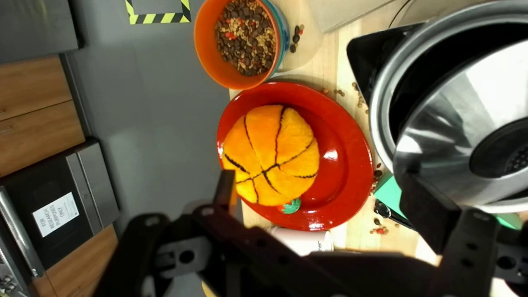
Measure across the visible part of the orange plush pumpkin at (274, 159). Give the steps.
Physical size ≈ 13.4 cm
Edge pixels: (248, 113), (295, 197)
Apparent size = √((295 − 248)² + (197 − 113)²) = 96 px
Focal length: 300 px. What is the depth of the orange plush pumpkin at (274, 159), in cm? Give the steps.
Distance from the camera = focal length × physical size ÷ apparent size = 300 × 13.4 ÷ 96 = 41.9 cm
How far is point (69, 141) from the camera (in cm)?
228.4
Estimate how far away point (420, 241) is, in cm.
45.8
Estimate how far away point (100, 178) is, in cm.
249.4
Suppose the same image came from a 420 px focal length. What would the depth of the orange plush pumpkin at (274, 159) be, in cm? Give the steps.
Distance from the camera = focal length × physical size ÷ apparent size = 420 × 13.4 ÷ 96 = 58.6 cm
